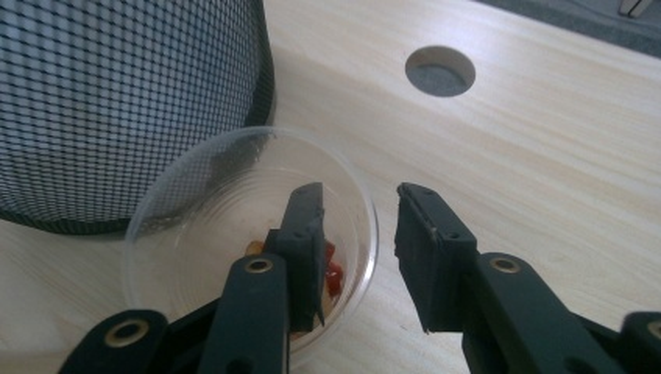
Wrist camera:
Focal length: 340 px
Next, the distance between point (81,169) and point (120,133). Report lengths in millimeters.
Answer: Estimated: 23 mm.
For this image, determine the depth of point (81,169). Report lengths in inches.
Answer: Somewhere near 5 in.
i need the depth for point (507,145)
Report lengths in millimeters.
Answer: It's 214 mm away.
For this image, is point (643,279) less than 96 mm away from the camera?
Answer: no
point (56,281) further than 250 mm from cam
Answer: no
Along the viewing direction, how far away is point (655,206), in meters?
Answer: 0.19 m.
